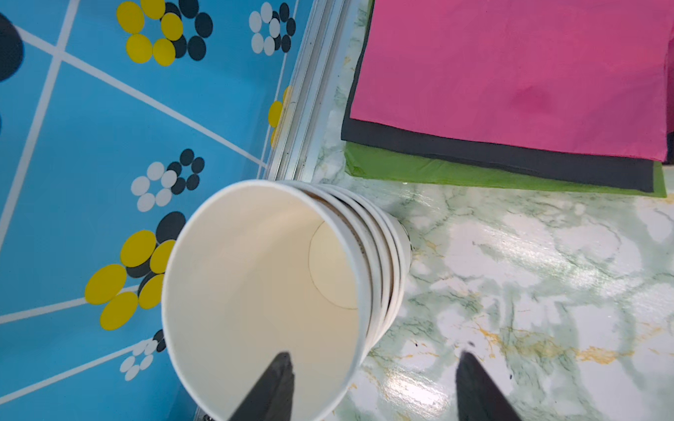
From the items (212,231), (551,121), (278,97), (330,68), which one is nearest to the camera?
(212,231)

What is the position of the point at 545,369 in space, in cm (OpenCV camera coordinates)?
(16.1, 11.3, 25.2)

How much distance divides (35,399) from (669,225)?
454 millimetres

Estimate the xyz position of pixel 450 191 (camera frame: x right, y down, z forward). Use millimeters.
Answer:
(99, -16, 278)

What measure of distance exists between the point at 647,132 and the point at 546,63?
7.2cm

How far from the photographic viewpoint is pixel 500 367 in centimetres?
26.4

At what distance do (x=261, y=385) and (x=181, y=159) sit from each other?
24.8cm

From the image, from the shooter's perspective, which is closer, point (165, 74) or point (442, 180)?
point (442, 180)

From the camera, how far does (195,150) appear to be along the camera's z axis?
11.79 inches

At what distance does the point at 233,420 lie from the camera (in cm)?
7.4

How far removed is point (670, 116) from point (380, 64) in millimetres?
188

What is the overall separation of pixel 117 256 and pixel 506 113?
298 mm

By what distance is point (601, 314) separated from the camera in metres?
0.237

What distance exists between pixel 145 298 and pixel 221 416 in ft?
0.662

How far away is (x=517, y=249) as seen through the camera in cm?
25.9

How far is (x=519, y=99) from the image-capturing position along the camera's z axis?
20.9cm

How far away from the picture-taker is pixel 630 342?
9.08 inches

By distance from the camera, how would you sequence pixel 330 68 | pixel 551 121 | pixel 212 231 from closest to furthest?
pixel 212 231
pixel 551 121
pixel 330 68

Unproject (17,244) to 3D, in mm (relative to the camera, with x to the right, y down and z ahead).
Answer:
(-180, 17, 214)

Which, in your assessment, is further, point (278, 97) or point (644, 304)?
point (278, 97)

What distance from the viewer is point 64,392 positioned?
0.275 metres

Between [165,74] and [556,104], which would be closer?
[556,104]

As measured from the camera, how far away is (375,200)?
30.2 centimetres
